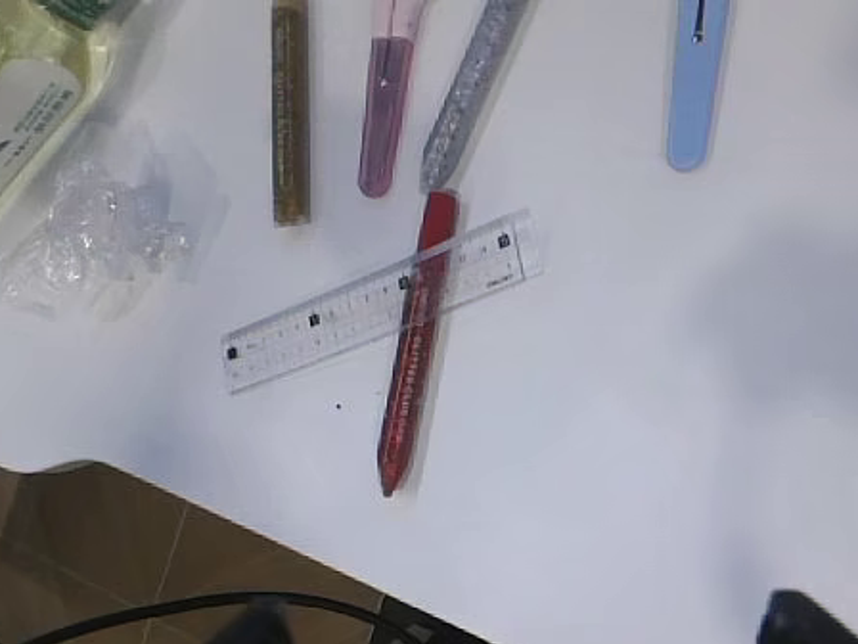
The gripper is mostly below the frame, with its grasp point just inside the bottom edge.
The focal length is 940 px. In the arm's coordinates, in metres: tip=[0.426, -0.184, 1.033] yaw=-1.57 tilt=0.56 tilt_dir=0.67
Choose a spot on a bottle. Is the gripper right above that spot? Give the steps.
Bottle: at (6, 71)
Spot straight below the gripper: (746, 493)
Offset right in the picture ~ -0.334 m
Offset up in the picture ~ 0.194 m
Picture right, in the arm's axes = (cos(yaw), sin(yaw)) = (cos(-1.57), sin(-1.57)) = (0.001, -1.000)
Picture up, in the arm's axes = (-sin(yaw), cos(yaw)) = (1.000, 0.001)
Move = offset right * picture right + offset up * picture up = -0.334 * (0.001, -1.000) + 0.194 * (1.000, 0.001) = (0.194, 0.334) m
Goal = tip + move = (0.426, -0.184) + (0.194, 0.334) = (0.620, 0.150) m
Distance to move = sqrt(0.194**2 + 0.334**2) = 0.386 m
Lined up (within 0.02 m)? 0.386 >= 0.02, so no
